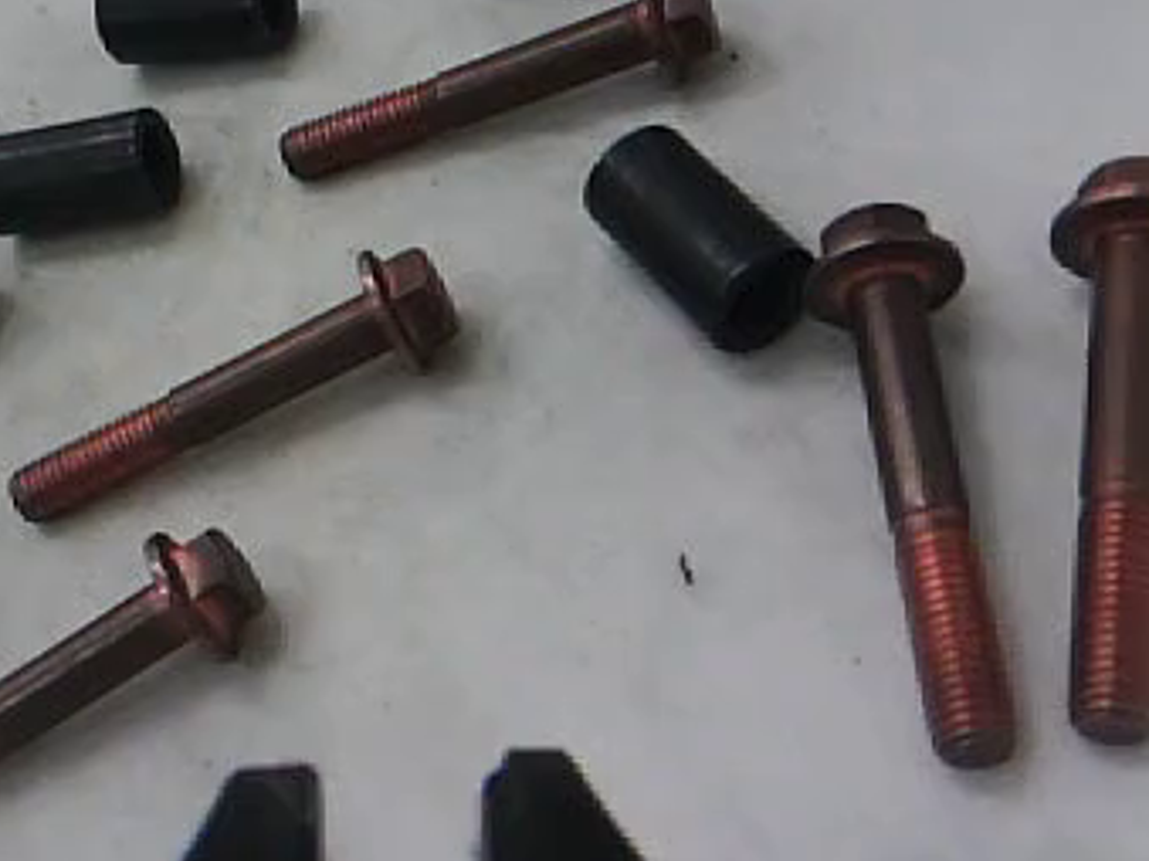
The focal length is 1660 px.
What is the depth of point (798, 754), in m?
0.21
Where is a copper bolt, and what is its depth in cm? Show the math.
Position in the image: (1143, 225)
Endpoints: (1138, 157), (1138, 740)
Apparent size = 740 - 157 = 583 px
Real size ≈ 7.4 cm
Distance from the camera = focal length · real size / apparent size = 1660 · 7.4 / 583 = 21.1 cm
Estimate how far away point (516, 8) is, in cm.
30.3
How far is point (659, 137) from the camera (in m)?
0.25
